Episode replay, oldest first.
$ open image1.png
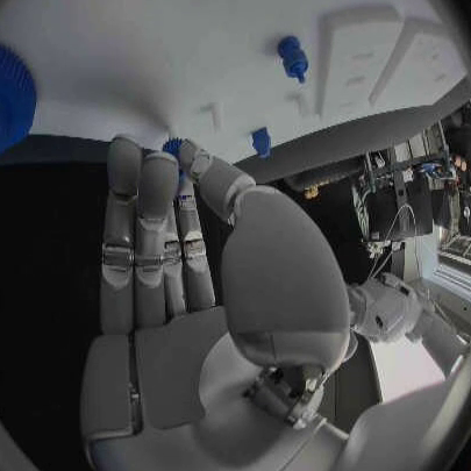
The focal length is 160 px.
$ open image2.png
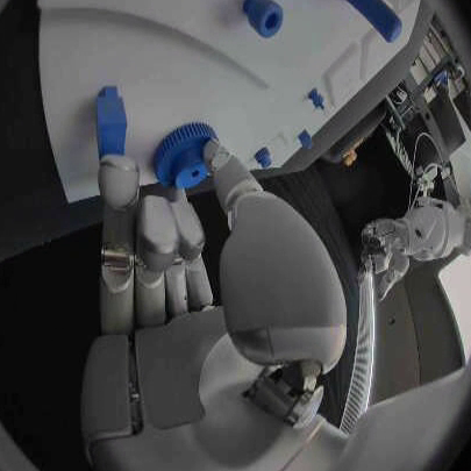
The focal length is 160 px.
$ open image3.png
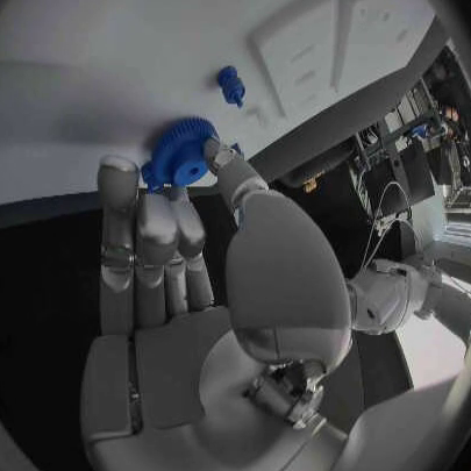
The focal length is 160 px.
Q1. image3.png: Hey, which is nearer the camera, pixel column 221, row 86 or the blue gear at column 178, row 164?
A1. Comparing pixel column 221, row 86 and the blue gear at column 178, row 164, the smaller distance from the camera belongs to pixel column 221, row 86.

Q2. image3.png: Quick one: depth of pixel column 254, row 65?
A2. The picture puts pixel column 254, row 65 at a depth of 7.6 cm.

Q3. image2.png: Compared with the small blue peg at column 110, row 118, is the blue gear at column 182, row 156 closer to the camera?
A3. No.

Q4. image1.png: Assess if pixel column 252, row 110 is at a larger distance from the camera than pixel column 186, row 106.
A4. Yes.

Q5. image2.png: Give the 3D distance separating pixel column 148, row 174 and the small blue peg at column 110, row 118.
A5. A string stretched from pixel column 148, row 174 to the small blue peg at column 110, row 118 would measure 8.6 cm.

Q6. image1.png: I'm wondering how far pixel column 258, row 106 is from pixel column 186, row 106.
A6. The estimated distance from pixel column 258, row 106 to pixel column 186, row 106 is 6.2 cm.

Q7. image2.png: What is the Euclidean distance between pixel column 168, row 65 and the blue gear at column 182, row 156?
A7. The distance of pixel column 168, row 65 from the blue gear at column 182, row 156 is about 5.7 cm.

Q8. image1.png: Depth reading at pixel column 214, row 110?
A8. Measured from the camera, pixel column 214, row 110 is 10.5 cm away.

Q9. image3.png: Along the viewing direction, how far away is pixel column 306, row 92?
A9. In camera coordinates, pixel column 306, row 92 has a depth of 11.4 cm.

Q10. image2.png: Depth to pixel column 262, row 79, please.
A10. The estimated depth of pixel column 262, row 79 from the camera is 9.7 cm.

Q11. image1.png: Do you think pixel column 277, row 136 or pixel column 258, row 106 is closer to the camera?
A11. Of pixel column 277, row 136 and pixel column 258, row 106, the shallower in depth is pixel column 258, row 106.

